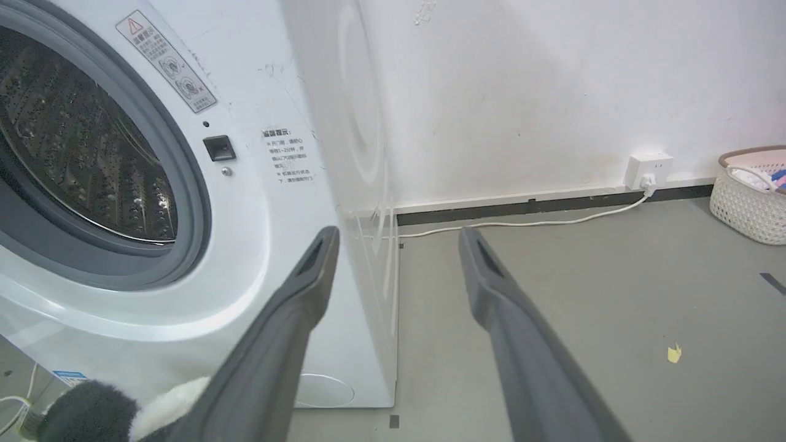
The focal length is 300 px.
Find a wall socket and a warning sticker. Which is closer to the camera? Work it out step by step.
Wall socket: at (653, 163), depth ≈ 75.4 cm
Warning sticker: at (137, 29), depth ≈ 21.4 cm
Compare the depths: 21.4 < 75.4
Answer: warning sticker
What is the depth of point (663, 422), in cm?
43.0
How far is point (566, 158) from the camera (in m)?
0.782
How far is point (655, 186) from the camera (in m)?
0.774
